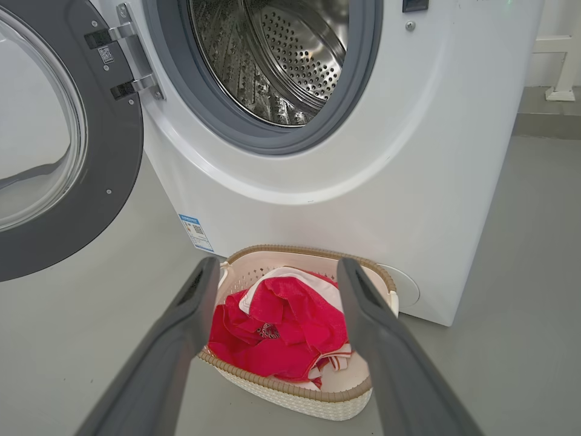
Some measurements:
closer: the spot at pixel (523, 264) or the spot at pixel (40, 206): spot at pixel (40, 206)
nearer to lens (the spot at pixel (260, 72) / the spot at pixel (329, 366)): spot at pixel (329, 366)
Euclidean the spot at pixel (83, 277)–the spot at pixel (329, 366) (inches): 28.2
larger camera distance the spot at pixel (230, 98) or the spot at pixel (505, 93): spot at pixel (230, 98)
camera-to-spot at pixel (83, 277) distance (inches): 30.5
